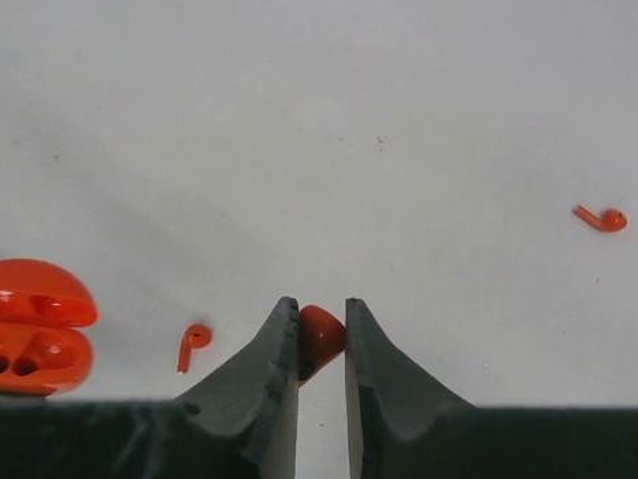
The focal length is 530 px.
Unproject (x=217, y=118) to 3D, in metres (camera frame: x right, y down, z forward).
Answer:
(-0.075, -0.089, 0.394)

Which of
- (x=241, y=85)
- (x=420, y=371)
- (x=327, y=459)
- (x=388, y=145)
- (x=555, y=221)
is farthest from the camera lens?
(x=241, y=85)

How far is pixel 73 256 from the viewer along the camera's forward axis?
0.37 meters

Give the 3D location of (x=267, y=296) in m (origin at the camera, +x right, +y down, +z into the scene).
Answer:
(-0.033, 0.037, 0.349)

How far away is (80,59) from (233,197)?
0.577ft

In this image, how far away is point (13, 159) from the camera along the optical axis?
0.40 m

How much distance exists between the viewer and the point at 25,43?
0.43 metres

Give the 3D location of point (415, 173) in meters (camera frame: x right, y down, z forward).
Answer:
(0.067, -0.046, 0.369)

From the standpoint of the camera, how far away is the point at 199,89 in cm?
40.3

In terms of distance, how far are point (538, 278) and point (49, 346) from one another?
28.2 centimetres

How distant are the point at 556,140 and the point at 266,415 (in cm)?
35.7

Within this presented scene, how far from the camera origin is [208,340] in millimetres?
340

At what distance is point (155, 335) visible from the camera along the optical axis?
0.35 meters

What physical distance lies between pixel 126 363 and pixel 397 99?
0.26 m

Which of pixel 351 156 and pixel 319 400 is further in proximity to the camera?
pixel 351 156

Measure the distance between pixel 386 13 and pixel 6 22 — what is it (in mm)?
308

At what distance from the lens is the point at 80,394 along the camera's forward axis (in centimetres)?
33.8

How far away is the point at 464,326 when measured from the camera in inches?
13.14

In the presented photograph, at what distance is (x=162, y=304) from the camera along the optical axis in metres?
0.35

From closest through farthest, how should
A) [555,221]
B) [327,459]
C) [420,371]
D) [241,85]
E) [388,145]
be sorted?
1. [420,371]
2. [327,459]
3. [555,221]
4. [388,145]
5. [241,85]

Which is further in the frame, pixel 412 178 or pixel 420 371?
pixel 412 178

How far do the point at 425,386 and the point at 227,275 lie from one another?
0.920ft
